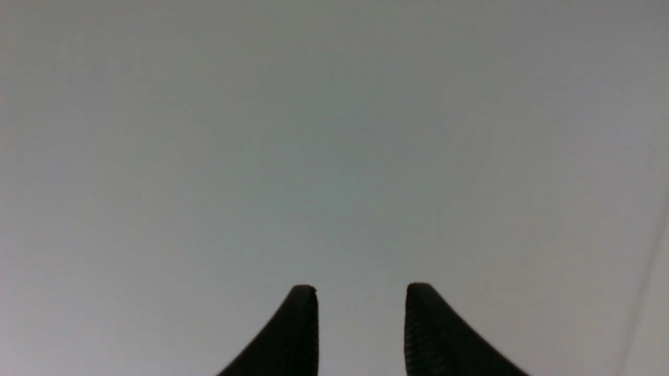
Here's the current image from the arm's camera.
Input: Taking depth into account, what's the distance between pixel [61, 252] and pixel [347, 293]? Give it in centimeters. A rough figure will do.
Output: about 32 cm
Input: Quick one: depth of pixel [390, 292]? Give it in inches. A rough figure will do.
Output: about 21 in
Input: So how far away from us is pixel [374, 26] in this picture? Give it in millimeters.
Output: about 477 mm
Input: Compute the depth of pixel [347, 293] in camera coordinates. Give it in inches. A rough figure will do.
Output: about 21 in
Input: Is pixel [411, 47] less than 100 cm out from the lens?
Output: yes
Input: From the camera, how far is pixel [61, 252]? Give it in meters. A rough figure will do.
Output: about 0.52 m
